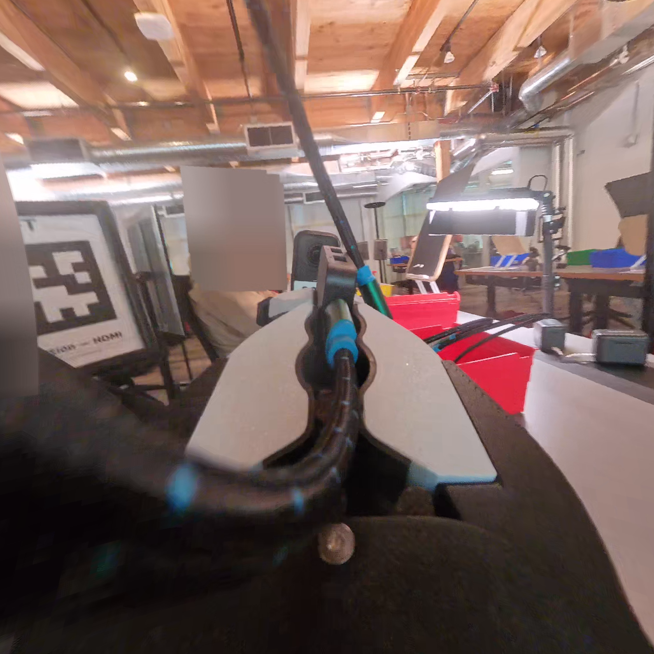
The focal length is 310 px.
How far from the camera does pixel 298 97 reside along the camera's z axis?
5.17 inches

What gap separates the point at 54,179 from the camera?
186.49 inches

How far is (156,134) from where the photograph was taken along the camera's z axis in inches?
189.65

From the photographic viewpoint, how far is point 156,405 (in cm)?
41.8

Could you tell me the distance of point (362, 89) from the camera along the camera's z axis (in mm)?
4720

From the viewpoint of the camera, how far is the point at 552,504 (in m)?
0.058

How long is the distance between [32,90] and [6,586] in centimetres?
591.3

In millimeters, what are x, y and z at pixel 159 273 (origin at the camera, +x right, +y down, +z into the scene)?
(-408, -130, 781)

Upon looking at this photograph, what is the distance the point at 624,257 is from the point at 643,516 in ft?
7.350

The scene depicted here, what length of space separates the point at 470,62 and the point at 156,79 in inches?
163.93

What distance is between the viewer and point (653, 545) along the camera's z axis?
0.249 m

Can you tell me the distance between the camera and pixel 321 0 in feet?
9.989

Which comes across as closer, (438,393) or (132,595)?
(132,595)

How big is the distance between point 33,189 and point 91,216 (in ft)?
18.735

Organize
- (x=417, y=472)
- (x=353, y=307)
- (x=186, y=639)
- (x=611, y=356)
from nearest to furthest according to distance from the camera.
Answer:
1. (x=186, y=639)
2. (x=417, y=472)
3. (x=353, y=307)
4. (x=611, y=356)

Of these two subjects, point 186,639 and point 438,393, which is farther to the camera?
point 438,393

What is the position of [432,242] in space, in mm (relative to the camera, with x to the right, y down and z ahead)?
(449, -357, 1307)

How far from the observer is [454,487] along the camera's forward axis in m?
0.061

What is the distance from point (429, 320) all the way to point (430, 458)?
0.986 m

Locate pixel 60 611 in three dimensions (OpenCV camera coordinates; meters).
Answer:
(-0.039, 0.042, 0.047)

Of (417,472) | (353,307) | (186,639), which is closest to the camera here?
(186,639)

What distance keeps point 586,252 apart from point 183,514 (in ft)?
9.987
